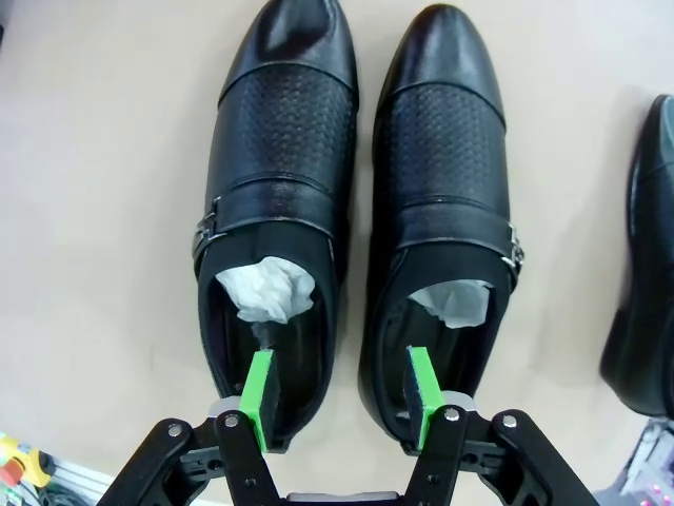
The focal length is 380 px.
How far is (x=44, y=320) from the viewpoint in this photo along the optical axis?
264 mm

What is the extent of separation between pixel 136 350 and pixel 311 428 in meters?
0.154

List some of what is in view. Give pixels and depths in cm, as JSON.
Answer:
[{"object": "paper stuffing", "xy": [262, 287], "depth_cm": 17.9}, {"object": "worktop", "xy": [95, 211], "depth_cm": 24.7}]

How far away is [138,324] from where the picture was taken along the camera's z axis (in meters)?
0.266

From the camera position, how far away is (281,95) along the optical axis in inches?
7.40

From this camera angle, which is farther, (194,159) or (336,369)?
(336,369)

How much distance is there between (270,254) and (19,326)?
0.958 feet

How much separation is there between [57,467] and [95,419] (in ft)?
1.229

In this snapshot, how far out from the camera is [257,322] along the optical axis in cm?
18.6

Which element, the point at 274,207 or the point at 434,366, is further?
the point at 434,366

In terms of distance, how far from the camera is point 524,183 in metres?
0.253

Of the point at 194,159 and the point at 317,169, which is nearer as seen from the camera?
the point at 317,169

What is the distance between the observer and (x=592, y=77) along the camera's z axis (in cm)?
23.6

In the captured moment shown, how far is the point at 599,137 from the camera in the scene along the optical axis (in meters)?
0.246

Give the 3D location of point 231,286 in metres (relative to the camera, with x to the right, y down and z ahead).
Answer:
(-0.051, 0.012, 0.181)

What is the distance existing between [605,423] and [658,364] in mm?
136

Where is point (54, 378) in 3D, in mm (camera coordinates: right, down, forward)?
(-263, 110, 275)

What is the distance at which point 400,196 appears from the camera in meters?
0.190
